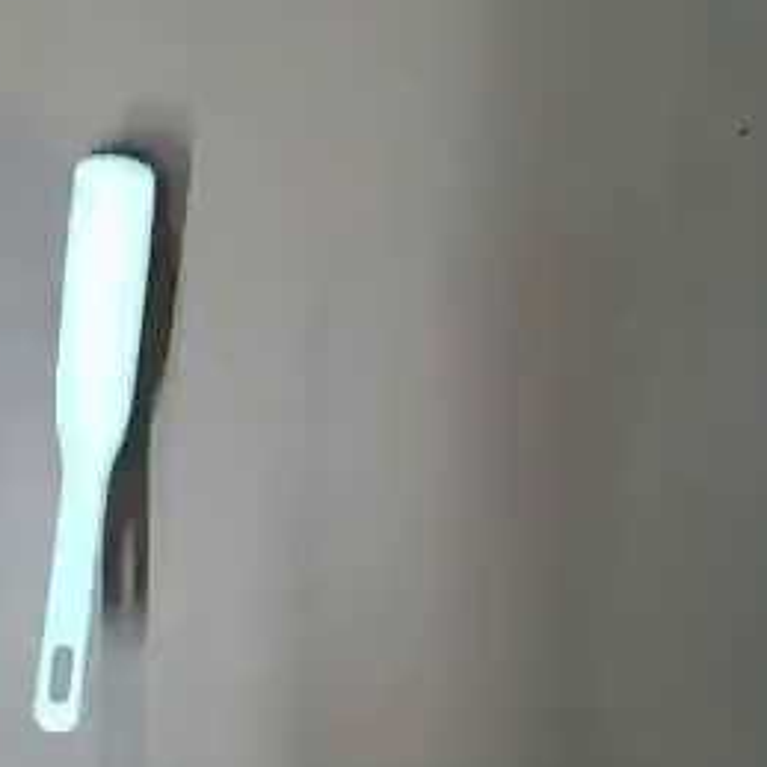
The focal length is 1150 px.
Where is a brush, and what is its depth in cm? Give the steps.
Location: (90, 410)
Edge pixels: (69, 731), (117, 152)
Apparent span = √((117 − 69)² + (731 − 152)²) = 581 px
Physical span ≈ 27.9 cm
Distance = focal length × physical span ÷ apparent span = 1150 × 27.9 ÷ 581 = 55.2 cm
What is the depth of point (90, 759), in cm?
64.7
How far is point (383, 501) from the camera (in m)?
0.618
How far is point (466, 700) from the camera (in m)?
0.636
